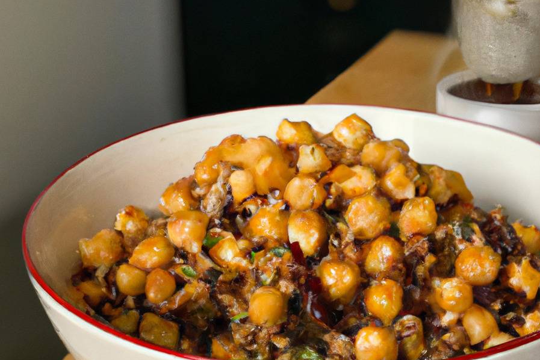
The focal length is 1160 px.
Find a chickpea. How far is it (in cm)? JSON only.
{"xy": [410, 338], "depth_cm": 32.3}
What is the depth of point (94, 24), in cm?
58.5
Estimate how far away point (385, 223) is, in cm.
34.5
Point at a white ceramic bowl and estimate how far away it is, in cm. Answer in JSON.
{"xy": [508, 113], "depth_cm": 48.5}
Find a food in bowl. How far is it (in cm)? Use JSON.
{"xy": [324, 258], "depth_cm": 34.1}
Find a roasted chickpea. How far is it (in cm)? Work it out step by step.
Position in the image: (478, 265)
Edge pixels: (456, 265), (499, 265)
Span in the image = 499 − 456 = 43 px
Physical span ≈ 1.3 cm
Depth = focal length × physical span ÷ span in the image = 1160 × 1.3 ÷ 43 = 35.1 cm
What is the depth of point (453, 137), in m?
0.41
